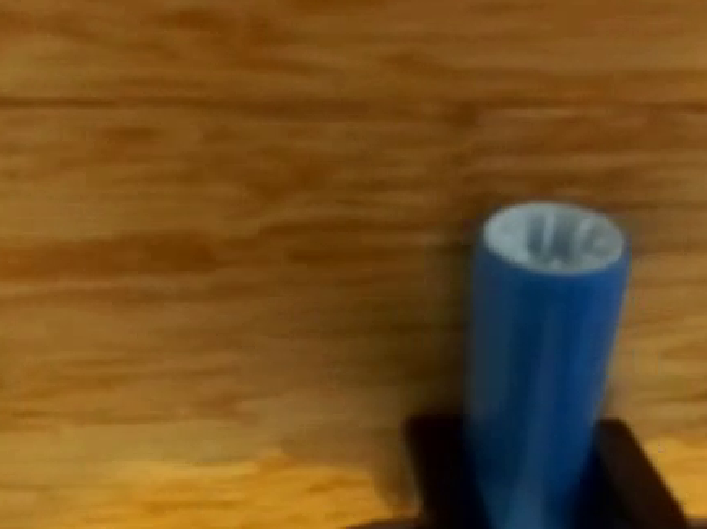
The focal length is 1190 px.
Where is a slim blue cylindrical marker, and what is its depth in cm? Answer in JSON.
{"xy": [550, 245], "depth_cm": 13.8}
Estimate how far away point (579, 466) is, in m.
0.15
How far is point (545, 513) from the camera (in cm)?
15.7
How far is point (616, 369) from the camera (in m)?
0.16
